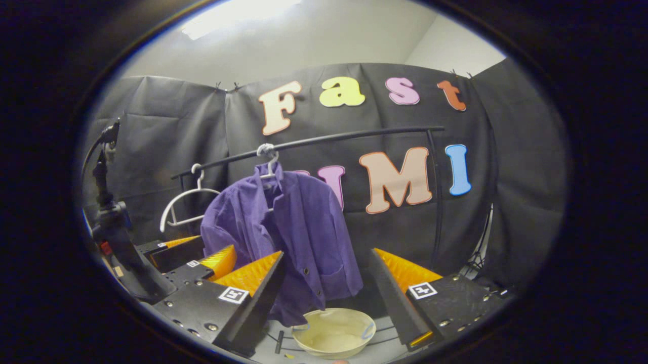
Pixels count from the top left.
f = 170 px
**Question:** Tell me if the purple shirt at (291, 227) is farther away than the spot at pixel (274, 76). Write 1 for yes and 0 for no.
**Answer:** 0

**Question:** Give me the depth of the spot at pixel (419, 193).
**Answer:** 0.695 m

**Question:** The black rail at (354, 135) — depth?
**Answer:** 0.400 m

